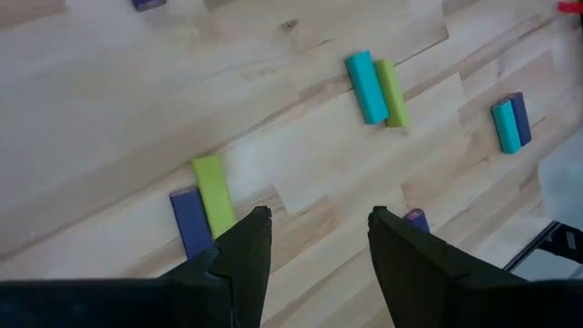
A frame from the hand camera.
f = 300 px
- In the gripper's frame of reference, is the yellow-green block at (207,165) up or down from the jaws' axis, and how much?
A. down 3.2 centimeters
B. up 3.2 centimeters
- A
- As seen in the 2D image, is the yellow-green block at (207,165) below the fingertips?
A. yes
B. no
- B
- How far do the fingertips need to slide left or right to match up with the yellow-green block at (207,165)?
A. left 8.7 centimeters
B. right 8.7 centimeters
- A
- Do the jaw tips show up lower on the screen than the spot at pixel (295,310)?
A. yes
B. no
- B
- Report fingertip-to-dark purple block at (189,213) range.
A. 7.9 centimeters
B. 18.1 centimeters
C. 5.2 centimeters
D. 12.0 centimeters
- B
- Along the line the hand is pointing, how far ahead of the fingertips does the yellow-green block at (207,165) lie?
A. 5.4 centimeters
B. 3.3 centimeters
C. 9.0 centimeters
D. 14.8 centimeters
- D
